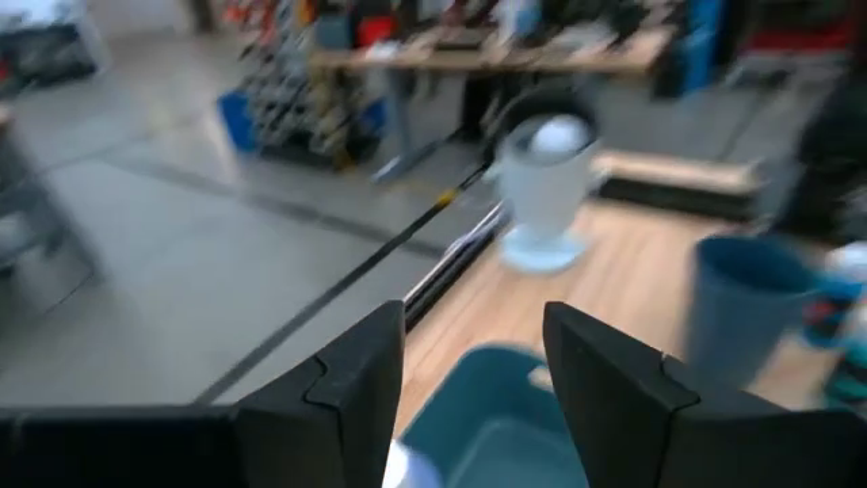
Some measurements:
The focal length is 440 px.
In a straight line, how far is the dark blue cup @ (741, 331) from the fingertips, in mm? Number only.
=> 313
